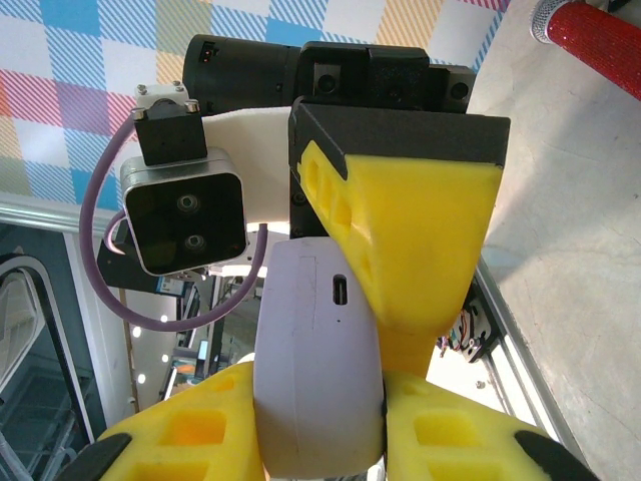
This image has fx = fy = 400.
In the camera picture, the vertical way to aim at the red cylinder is up.
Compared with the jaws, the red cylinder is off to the right.
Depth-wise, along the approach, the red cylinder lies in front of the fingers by 304 mm.
